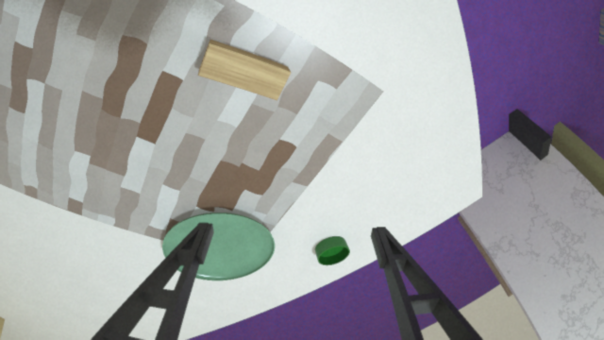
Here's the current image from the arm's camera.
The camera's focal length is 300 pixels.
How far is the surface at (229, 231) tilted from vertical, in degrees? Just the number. 90
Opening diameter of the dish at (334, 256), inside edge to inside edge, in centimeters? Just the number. 5.0
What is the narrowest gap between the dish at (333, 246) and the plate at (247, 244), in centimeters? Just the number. 7.1
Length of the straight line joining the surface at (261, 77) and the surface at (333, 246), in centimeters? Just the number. 28.6
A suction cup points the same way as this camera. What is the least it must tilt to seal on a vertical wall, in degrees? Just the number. 48
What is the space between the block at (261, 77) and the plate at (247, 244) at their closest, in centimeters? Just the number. 16.2
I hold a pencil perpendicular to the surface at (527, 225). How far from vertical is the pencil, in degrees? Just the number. 90
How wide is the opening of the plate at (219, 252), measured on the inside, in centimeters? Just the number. 16.0
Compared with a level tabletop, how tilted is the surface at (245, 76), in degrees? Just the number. 0
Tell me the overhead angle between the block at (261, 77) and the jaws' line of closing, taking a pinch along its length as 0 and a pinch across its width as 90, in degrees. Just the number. 25
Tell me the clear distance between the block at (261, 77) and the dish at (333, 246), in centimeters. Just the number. 25.8
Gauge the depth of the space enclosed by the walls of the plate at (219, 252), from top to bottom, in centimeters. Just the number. 0.9
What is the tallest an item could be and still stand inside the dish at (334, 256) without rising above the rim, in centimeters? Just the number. 1.7
